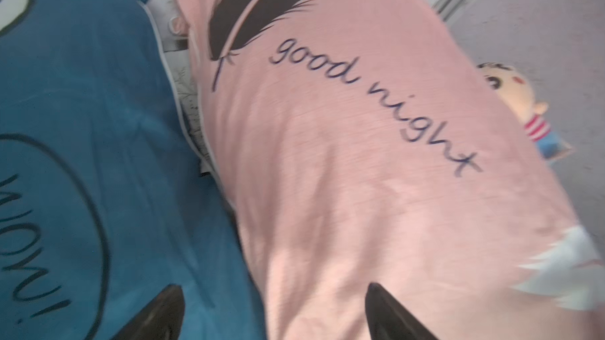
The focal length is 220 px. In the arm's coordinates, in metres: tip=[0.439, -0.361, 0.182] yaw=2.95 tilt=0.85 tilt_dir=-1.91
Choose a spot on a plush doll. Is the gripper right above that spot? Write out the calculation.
Plush doll: pixel (513, 88)
Spot straight below the gripper: (271, 282)
Gap right in the image: about 0.334 m
Gap up in the image: about 0.220 m
Image right, in the arm's axes = (cos(yaw), sin(yaw)) = (cos(2.95), sin(2.95)) = (-0.982, 0.190)
Image up, in the arm's axes = (-sin(yaw), cos(yaw)) = (-0.190, -0.982)
Move = gap right * image right + gap up * image up = 0.334 * (-0.982, 0.190) + 0.220 * (-0.190, -0.982) = (-0.370, -0.153) m
New position = tip + move = (0.439, -0.361) + (-0.370, -0.153) = (0.069, -0.514) m
Distance to move = sqrt((-0.370)^2 + (-0.153)^2) = 0.400 m
Lined up (within 0.02 m)? 0.400 >= 0.02, so no
